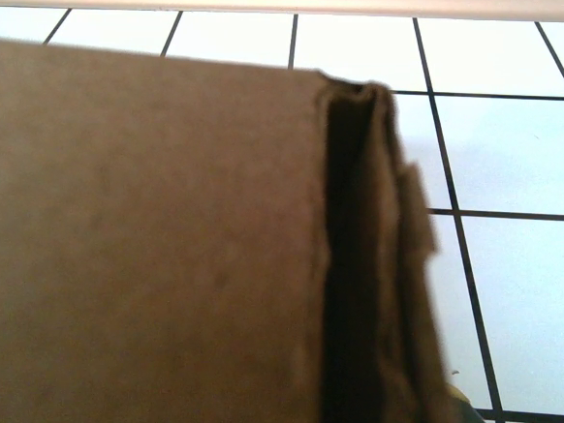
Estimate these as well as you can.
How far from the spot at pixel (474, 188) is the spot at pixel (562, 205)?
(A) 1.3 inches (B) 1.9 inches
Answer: B
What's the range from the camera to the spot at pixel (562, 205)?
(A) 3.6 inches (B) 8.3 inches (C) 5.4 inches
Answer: B
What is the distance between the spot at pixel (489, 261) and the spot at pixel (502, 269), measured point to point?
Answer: 0.3 inches
